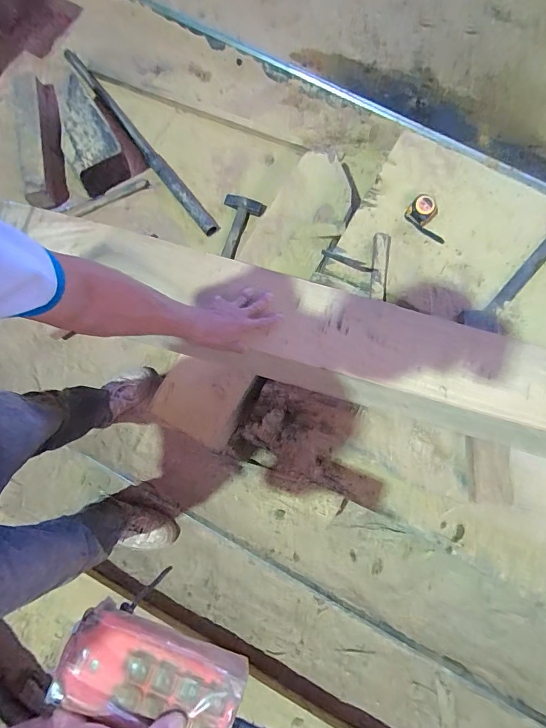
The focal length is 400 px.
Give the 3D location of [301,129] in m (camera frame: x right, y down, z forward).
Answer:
(0.114, -0.946, 1.594)

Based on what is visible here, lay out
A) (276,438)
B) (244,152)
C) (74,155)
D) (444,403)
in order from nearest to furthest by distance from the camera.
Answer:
(444,403) < (276,438) < (74,155) < (244,152)

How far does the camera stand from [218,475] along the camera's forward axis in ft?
4.09

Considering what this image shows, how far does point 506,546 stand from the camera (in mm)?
912

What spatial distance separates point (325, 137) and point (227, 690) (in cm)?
172.5

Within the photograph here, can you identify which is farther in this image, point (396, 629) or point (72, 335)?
point (72, 335)

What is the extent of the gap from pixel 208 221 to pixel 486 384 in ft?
3.63

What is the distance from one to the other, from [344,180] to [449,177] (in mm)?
356

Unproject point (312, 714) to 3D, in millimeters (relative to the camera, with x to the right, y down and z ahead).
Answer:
(103, 919, 1038)

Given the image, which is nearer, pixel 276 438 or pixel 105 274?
pixel 105 274

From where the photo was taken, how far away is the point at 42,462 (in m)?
1.22

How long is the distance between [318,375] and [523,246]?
760 millimetres

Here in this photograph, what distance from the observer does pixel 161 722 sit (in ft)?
1.14

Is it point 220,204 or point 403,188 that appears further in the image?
point 220,204

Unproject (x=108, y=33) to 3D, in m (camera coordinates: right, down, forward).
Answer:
(-0.672, -1.354, 1.620)

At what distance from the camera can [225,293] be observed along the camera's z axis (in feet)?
2.46

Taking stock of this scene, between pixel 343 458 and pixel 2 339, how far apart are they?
3.782 feet

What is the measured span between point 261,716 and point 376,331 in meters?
1.03

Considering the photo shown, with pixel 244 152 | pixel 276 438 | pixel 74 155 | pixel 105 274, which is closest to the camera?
pixel 105 274

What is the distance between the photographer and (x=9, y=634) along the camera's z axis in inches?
42.83

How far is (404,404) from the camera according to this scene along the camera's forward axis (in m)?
0.79

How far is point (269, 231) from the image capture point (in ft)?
4.28

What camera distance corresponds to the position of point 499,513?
92.3 cm
